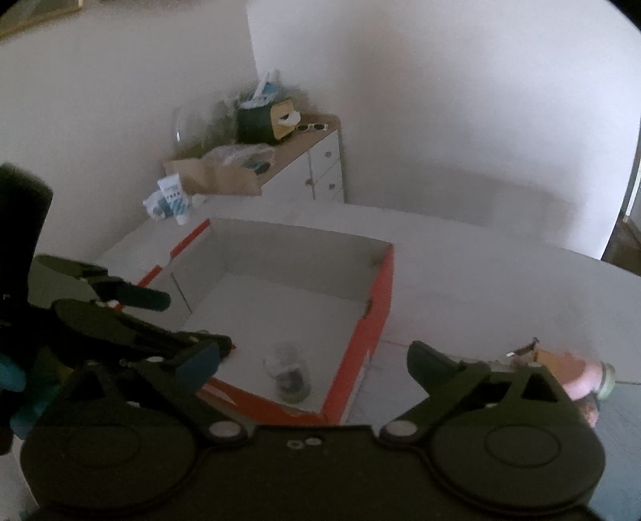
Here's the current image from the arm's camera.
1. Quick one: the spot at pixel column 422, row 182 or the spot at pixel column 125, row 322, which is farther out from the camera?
the spot at pixel column 422, row 182
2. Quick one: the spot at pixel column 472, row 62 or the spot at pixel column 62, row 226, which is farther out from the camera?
the spot at pixel column 472, row 62
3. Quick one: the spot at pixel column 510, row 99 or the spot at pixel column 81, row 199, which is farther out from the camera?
the spot at pixel column 510, row 99
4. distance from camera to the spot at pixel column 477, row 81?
30.0 inches
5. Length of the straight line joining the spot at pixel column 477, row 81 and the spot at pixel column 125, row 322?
45.1 inches
